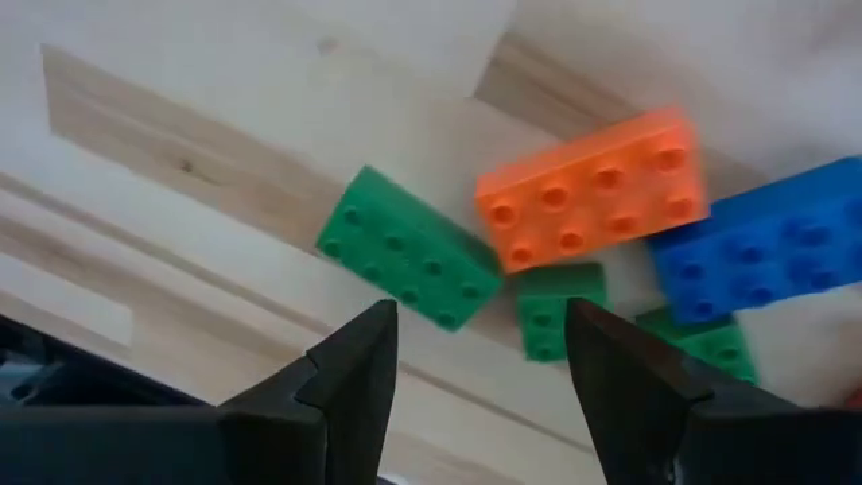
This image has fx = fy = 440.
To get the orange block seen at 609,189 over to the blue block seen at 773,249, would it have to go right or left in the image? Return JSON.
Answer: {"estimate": "right"}
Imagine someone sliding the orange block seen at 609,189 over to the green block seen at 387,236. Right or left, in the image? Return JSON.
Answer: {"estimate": "left"}
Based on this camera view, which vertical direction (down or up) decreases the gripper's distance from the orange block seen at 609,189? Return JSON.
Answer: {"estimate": "up"}
